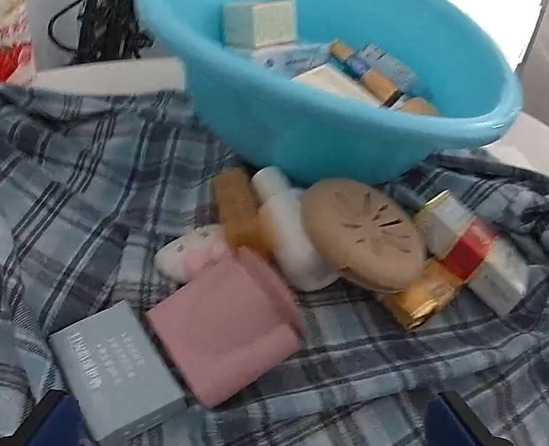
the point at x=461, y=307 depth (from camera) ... 0.260 m
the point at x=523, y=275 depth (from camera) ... 0.245 m
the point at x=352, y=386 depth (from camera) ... 0.191 m
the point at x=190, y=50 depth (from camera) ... 0.208 m
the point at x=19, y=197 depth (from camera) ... 0.220 m
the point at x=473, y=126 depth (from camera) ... 0.222 m
